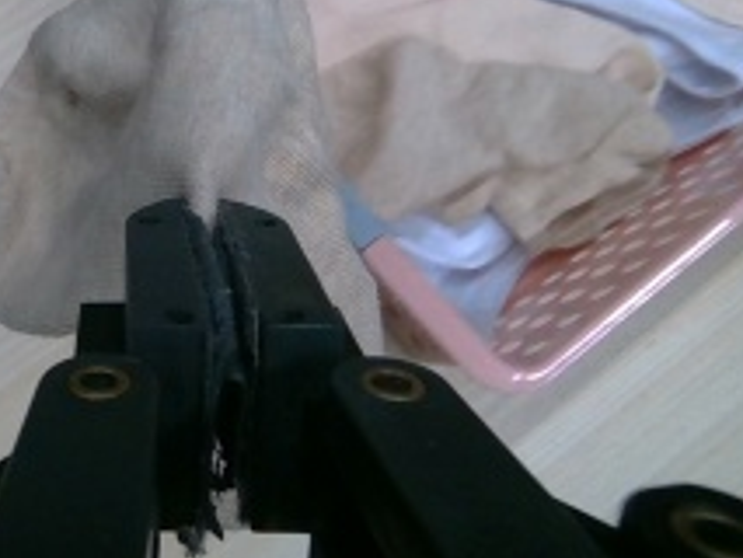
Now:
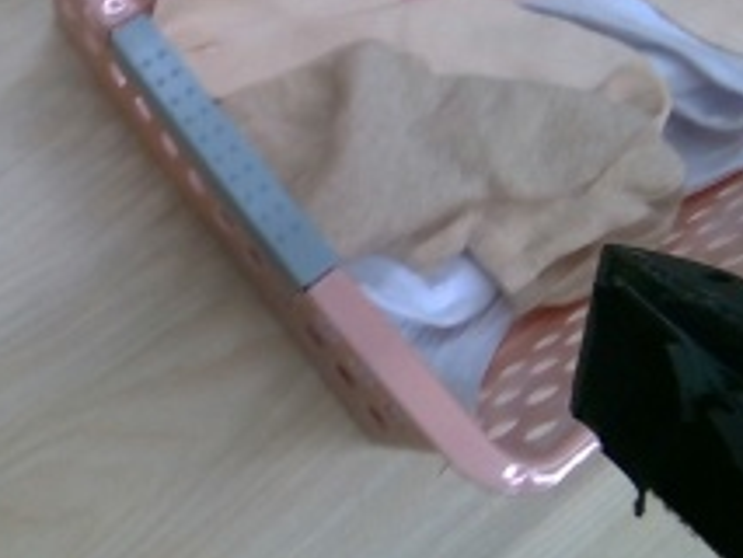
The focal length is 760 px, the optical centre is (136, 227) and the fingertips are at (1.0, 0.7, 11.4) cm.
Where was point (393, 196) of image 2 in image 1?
[428, 169]
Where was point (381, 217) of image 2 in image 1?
[419, 187]
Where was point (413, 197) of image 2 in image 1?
[444, 169]
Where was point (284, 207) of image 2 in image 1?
[340, 183]
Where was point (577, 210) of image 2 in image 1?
[579, 174]
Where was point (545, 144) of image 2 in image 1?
[553, 120]
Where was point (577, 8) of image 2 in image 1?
out of view
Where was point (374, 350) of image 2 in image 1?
[411, 293]
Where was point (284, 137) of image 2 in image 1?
[338, 121]
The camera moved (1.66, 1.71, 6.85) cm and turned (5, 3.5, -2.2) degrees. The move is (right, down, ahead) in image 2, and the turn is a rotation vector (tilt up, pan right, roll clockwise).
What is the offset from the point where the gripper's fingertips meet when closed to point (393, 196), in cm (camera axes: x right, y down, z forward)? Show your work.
In image 1: (428, 169)
Lens distortion: small
With the camera's turn undone = (428, 169) rotated by (-5, -3.5, 2.2) degrees = (376, 246)
Parallax in y = 246 - 196 = 50 px
Pixels from centre = 246 - 227 = 19 px
Depth = (focal length × move down - pixels from centre × move ahead) / parallax = (760 × 1.71 - 19 × 6.85) / 50 = (1299.6 - 130.15) / 50 = 1169.45 / 50 = 23.4 cm
Right of the camera = (x - centre x) × depth / focal length = (393 - 136) × 23.4 / 760 = 7.9 cm
Down from the camera = (y - centre y) × depth / focal length = (196 - 227) × 23.4 / 760 = -1.0 cm
Offset = (right, down, depth) - fingertips = (7.9, -1.0, 23.4) - (1.0, 0.7, 11.4) = (6.9, -1.7, 12.0) cm
Between the fingers? no
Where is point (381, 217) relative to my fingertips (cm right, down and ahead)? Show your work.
In image 1: (419, 187)
Lens distortion: small
With the camera's turn undone = (419, 187) rotated by (-5, -3.5, 2.2) degrees = (367, 263)
Parallax in y = 263 - 217 = 46 px
Pixels from centre = 263 - 227 = 36 px
Depth = (focal length × move down - pixels from centre × move ahead) / parallax = (760 × 1.71 - 36 × 6.85) / 46 = (1299.6 - 246.6) / 46 = 1053 / 46 = 22.9 cm
Right of the camera = (x - centre x) × depth / focal length = (381 - 136) × 22.9 / 760 = 7.4 cm
Down from the camera = (y - centre y) × depth / focal length = (217 - 227) × 22.9 / 760 = -0.3 cm
Offset = (right, down, depth) - fingertips = (7.4, -0.3, 22.9) - (1.0, 0.7, 11.4) = (6.4, -1.0, 11.5) cm
Between the fingers? no
